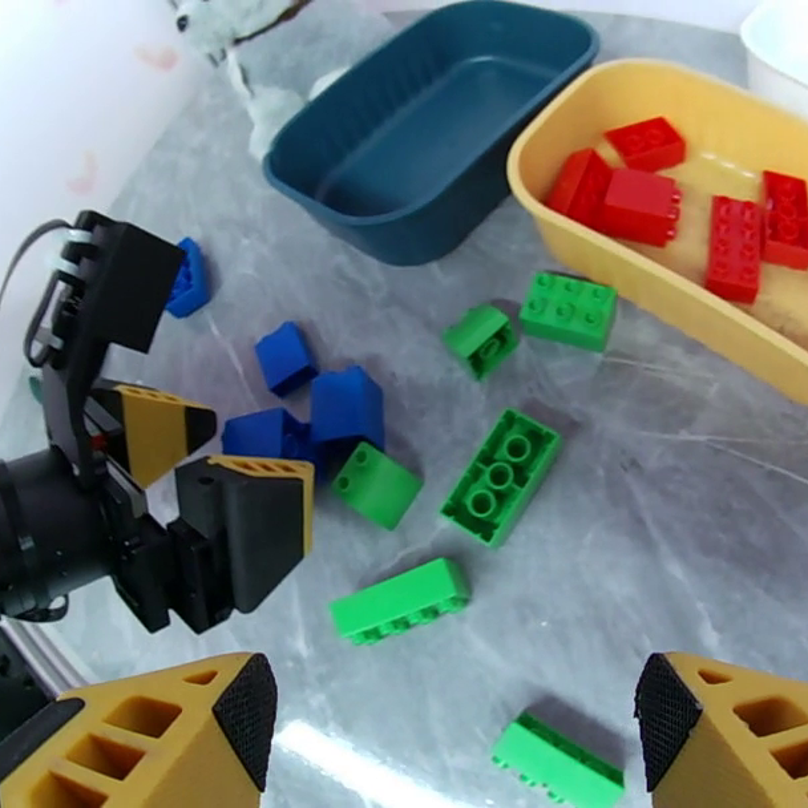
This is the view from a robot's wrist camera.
Operator: Tell me, which is farther from the gripper's fingertips: the teal tub at (431,233) or the green legos at (501,476)?
Robot: the teal tub
Operator: Is it the red legos at (641,202) or the yellow tub at (718,348) that is farther from the gripper's fingertips?
Robot: the red legos
